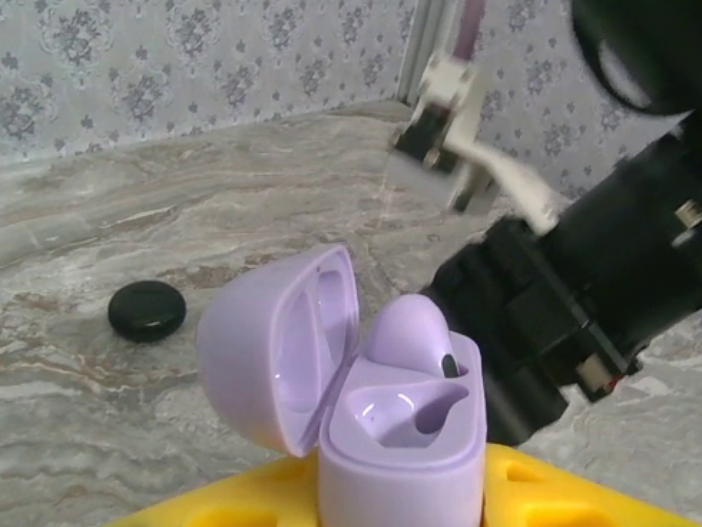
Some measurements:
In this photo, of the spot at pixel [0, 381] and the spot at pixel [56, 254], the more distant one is the spot at pixel [56, 254].
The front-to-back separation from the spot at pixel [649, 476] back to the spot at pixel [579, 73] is 337 millimetres.
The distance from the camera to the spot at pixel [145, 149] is 585 millimetres.
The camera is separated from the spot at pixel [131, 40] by 560 millimetres.
